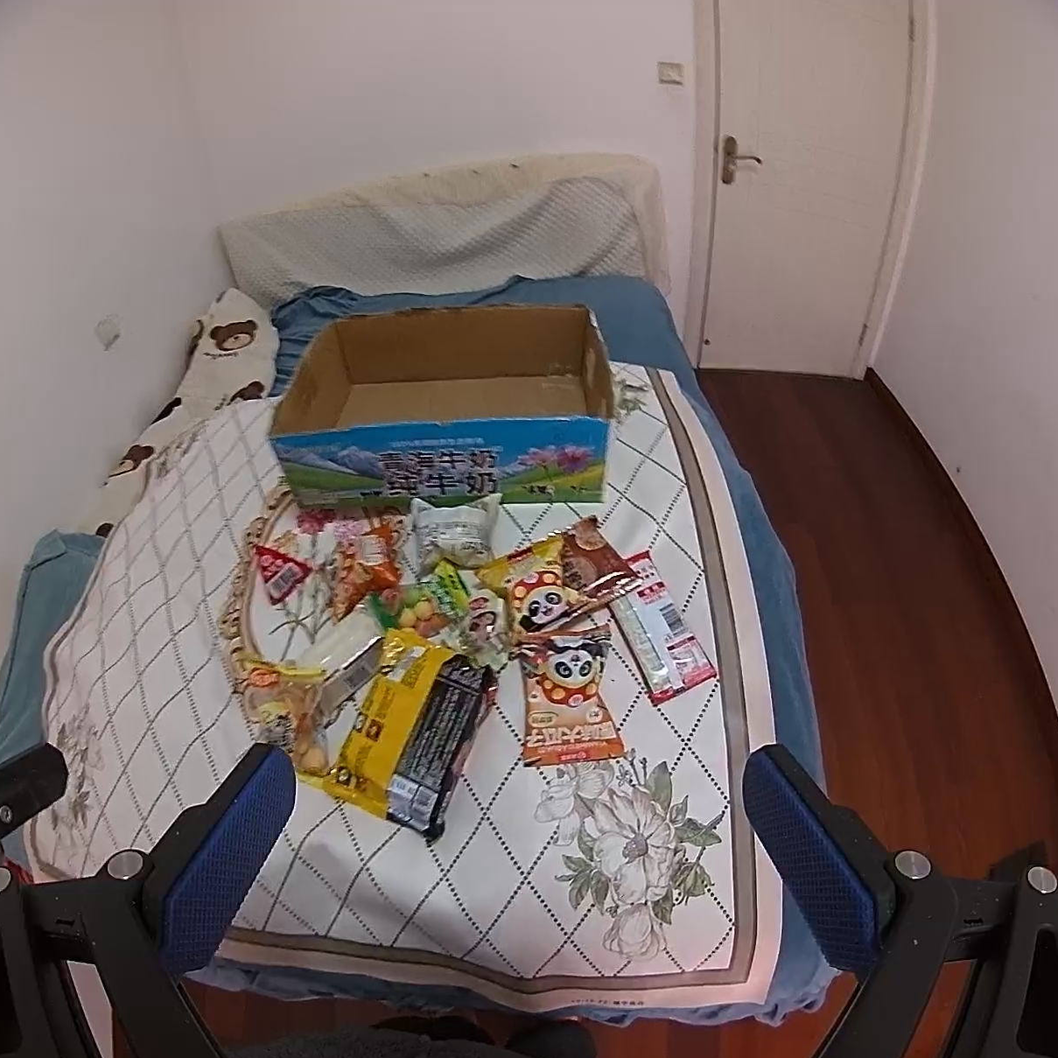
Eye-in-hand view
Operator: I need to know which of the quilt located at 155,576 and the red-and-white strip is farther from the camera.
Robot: Farther: the quilt
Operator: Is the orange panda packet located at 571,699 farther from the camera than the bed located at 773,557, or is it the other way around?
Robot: It's the bed.
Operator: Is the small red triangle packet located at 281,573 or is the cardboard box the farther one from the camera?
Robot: The cardboard box, it's more distant.
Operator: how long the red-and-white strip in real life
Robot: About 11.2cm.
